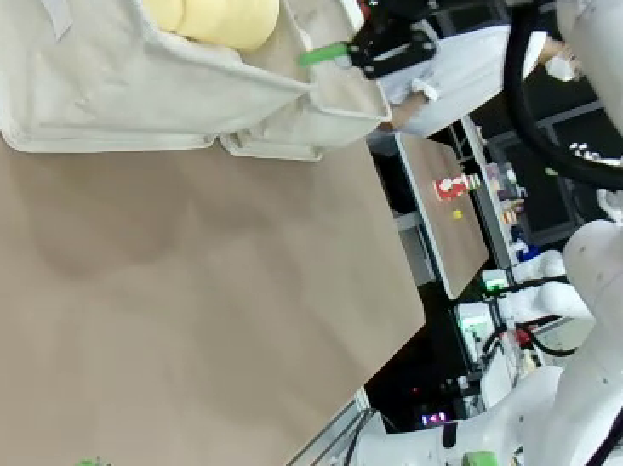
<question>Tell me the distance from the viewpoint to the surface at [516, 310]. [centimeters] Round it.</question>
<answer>210 centimeters.</answer>
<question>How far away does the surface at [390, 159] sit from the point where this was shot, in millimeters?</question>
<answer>That's 2206 millimeters.</answer>
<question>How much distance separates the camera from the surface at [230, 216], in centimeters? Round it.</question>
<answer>63 centimeters, roughly.</answer>
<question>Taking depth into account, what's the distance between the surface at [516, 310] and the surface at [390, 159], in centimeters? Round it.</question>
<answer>Close to 70 centimeters.</answer>
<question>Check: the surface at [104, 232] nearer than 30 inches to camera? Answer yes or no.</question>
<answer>Yes</answer>
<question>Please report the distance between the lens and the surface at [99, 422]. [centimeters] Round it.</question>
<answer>Depth: 38 centimeters.</answer>
